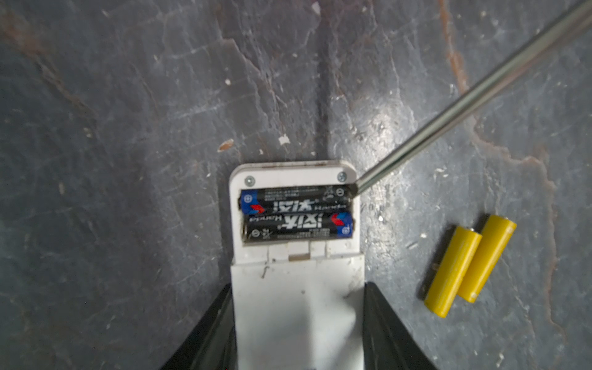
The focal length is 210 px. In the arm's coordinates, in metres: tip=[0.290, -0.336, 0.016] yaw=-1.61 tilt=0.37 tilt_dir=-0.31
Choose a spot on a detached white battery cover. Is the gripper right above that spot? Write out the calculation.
Detached white battery cover: pixel (299, 280)
Spot straight below the gripper: (297, 298)
Error right in the image ~ -0.001 m
Error up in the image ~ 0.014 m
Image right, in the arm's axes = (cos(yaw), sin(yaw)) = (cos(-1.61), sin(-1.61)) = (-0.039, -0.999)
Image up, in the arm's axes = (-sin(yaw), cos(yaw)) = (0.999, -0.039)
Move = error right * image right + error up * image up = -0.001 * (-0.039, -0.999) + 0.014 * (0.999, -0.039) = (0.014, 0.000) m
New position = tip + move = (0.290, -0.336) + (0.014, 0.000) = (0.304, -0.336) m
Length of the move = sqrt(0.014**2 + 0.000**2) = 0.014 m
Lined up (within 0.02 m)? 0.014 < 0.02, so yes
